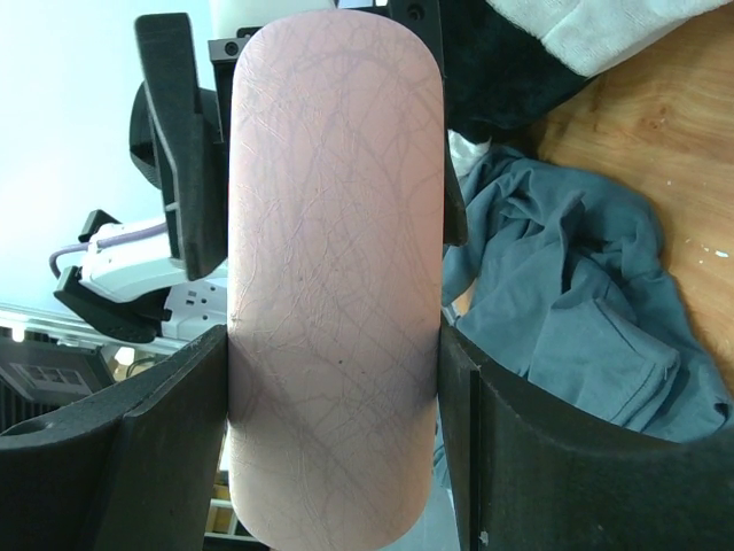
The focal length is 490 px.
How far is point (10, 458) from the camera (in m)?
0.052
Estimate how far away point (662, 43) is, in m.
0.362
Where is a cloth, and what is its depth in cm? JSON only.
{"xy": [574, 316], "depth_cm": 31.7}
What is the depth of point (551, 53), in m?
0.345
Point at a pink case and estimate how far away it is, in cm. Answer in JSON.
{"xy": [337, 108], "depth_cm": 12.1}
